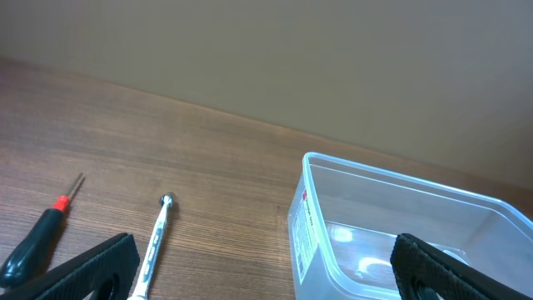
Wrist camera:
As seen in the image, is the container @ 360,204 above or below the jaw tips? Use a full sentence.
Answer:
The container @ 360,204 appears above the jaw tips in the image.
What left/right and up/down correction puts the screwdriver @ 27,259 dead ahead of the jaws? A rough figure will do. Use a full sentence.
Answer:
You point straight at the screwdriver @ 27,259 after moving 19 cm left and 10 cm down.
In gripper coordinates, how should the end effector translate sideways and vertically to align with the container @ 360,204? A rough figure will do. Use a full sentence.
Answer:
The sideways and vertical offset from the gripper's axis to the container @ 360,204 is 13 cm right and 16 cm down.
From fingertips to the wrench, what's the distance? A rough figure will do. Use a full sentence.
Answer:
From the end effector fingertips to the wrench it is 21 cm.
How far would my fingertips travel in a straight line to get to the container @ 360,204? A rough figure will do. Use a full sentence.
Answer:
Measured at the fingertips, my distance to the container is 31 cm.
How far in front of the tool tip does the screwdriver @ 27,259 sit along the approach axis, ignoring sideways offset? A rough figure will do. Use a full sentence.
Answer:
Only counting the approach direction, the screwdriver @ 27,259 is forward of the fingertip plane by 9 cm.
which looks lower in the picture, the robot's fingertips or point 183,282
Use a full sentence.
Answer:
Point 183,282 is lower in the picture.
